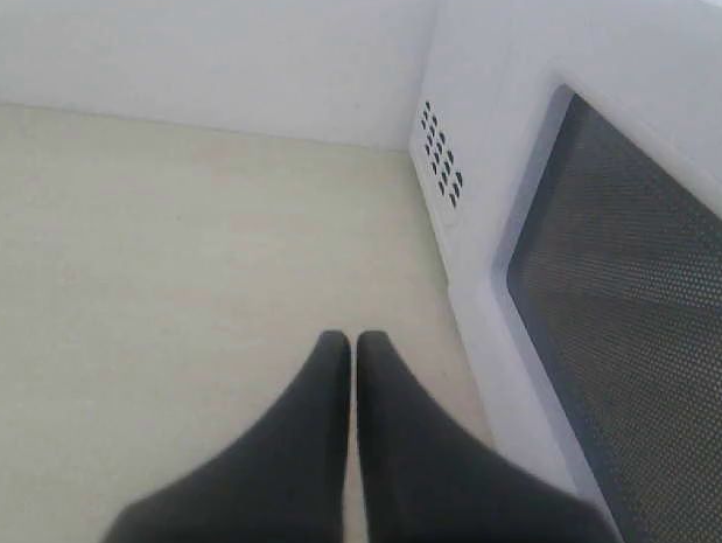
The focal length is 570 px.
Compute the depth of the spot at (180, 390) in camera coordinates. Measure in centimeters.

Estimated at 34.8 centimeters.

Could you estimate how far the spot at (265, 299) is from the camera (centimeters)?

Looks like 42.7 centimeters.

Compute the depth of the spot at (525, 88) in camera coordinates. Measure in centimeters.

It's 34.1 centimeters away.

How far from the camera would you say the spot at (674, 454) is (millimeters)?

Roughly 212 millimeters.

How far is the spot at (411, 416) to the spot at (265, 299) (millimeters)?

Roughly 355 millimeters in a straight line.

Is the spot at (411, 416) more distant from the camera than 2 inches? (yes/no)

Yes

